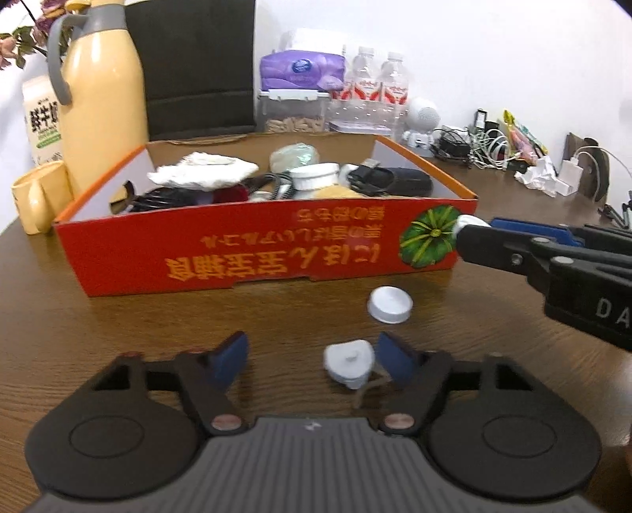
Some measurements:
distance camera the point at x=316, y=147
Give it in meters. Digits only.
0.384
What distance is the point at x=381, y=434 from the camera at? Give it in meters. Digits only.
0.056
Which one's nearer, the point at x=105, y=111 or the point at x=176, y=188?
point at x=176, y=188
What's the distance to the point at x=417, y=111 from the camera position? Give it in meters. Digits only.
0.551
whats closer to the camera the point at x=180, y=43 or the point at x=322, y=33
point at x=180, y=43
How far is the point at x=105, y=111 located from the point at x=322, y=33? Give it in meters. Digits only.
0.398
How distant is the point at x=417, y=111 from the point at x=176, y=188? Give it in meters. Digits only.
0.548
